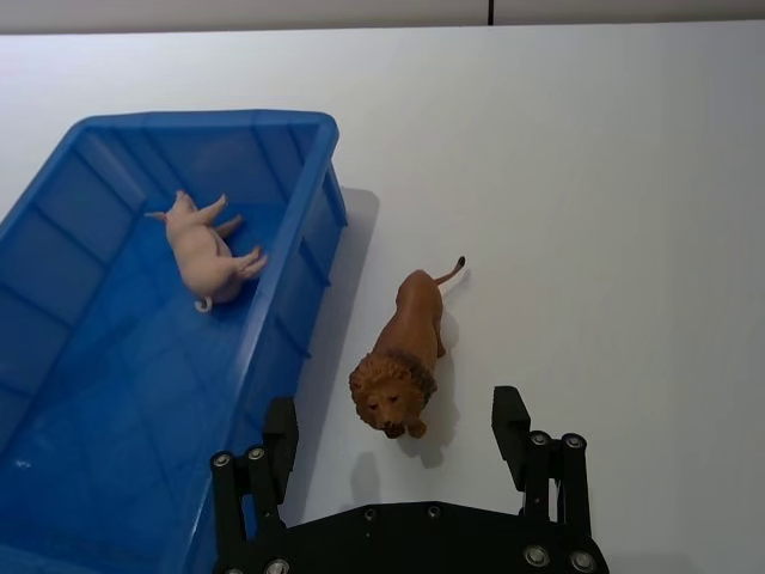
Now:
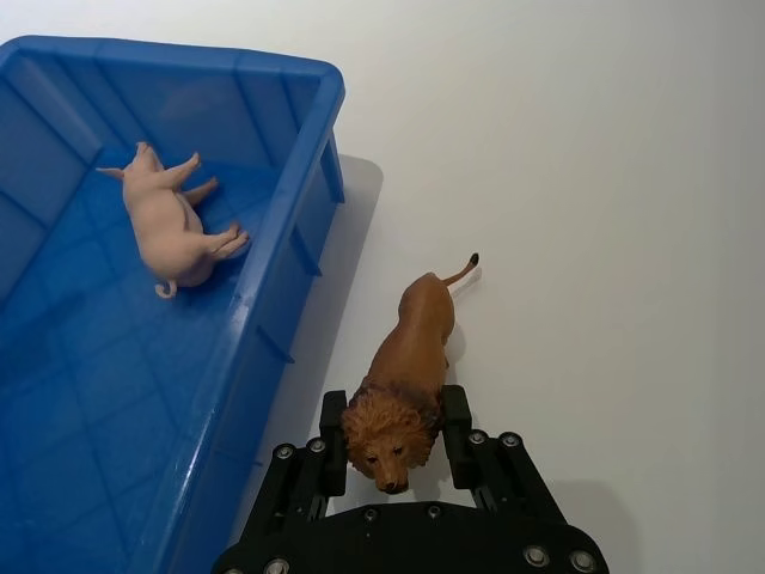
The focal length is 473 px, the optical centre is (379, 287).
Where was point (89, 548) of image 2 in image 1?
[150, 516]
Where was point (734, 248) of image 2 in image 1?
[685, 234]
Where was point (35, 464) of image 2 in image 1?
[104, 453]
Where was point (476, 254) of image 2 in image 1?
[463, 257]
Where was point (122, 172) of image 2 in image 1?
[165, 215]
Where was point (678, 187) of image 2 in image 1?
[633, 188]
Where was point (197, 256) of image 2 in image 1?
[228, 275]
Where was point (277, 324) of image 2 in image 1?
[294, 323]
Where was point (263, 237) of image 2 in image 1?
[278, 248]
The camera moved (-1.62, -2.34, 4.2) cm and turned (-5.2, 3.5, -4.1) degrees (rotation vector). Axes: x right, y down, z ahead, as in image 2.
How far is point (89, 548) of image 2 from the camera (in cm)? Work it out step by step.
Match in image 1: (150, 516)
Lens distortion: small
With the camera's turn undone = (150, 516) rotated by (5.2, -3.5, 4.1) degrees = (108, 454)
Shift in y = 454 - 548 = -94 px
Pixels from centre = 454 - 287 = 167 px
Depth = (focal length · move down - pixels from centre · move ahead) / shift = (473 · (-2.34) - 167 · 4.2) / (-94) = (-1106.82 - 701.4) / (-94) = -1808.22 / (-94) = 19.2 cm
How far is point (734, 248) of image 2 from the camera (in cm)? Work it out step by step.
Match in image 1: (685, 234)
Lens distortion: small
With the camera's turn undone = (685, 234) rotated by (5.2, -3.5, 4.1) degrees = (653, 213)
Shift in x = 653 - 734 = -81 px
Pixels from centre = 653 - 379 = 274 px
Depth = (focal length · move right - pixels from centre · move ahead) / shift = (473 · (-1.62) - 274 · 4.2) / (-81) = (-766.26 - 1150.8) / (-81) = -1917.06 / (-81) = 23.7 cm
